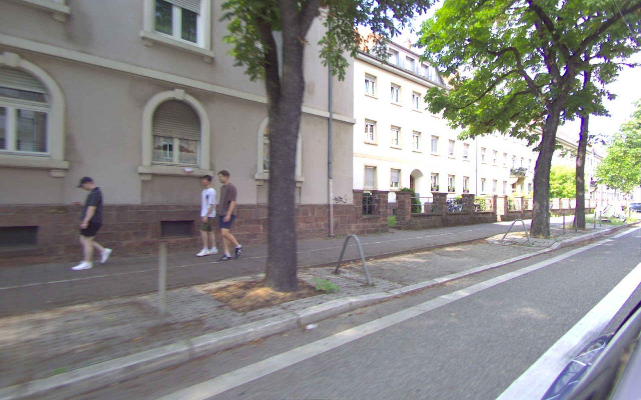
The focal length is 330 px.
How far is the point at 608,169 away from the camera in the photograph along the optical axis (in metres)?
25.2

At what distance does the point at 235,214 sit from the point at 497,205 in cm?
2003

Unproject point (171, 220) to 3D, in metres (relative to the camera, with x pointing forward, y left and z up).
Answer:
(8.07, 3.53, -0.58)

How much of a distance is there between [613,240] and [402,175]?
12722mm

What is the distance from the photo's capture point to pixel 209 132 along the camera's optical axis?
28.1 ft

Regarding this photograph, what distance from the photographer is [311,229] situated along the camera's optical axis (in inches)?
423

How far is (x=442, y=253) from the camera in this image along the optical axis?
913cm

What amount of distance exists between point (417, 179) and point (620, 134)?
1864 centimetres

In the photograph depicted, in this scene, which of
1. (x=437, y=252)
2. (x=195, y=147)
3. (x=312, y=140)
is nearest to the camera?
(x=195, y=147)

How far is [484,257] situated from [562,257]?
217 cm

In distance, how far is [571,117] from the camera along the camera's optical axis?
1460cm

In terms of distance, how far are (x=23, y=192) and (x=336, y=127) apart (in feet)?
27.7

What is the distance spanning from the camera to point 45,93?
21.6 ft

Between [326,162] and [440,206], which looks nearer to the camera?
[326,162]

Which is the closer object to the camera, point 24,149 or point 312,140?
point 24,149

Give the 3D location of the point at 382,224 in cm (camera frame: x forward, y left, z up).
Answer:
(1299, -259, -106)

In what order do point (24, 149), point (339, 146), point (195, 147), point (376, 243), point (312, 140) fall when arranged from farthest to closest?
point (339, 146)
point (312, 140)
point (376, 243)
point (195, 147)
point (24, 149)

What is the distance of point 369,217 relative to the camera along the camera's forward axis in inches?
498

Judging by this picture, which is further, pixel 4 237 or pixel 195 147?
pixel 195 147

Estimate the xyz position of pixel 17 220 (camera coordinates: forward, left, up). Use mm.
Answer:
(6162, 5561, -438)

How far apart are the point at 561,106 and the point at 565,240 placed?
6610mm

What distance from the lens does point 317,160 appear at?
11.0 m

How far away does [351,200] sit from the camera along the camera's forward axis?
12.0 m
